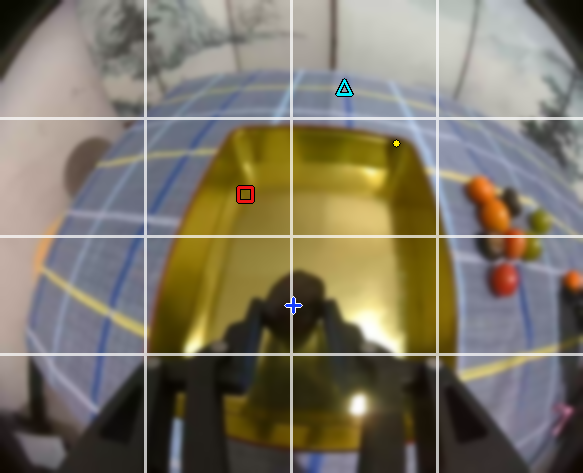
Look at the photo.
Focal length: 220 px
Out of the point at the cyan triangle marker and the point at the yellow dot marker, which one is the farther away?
the point at the cyan triangle marker
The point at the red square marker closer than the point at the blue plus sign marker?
nope
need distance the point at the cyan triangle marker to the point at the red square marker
roughly 32.1 centimeters
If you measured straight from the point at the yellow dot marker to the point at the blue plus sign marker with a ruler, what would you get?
roughly 17.7 centimeters
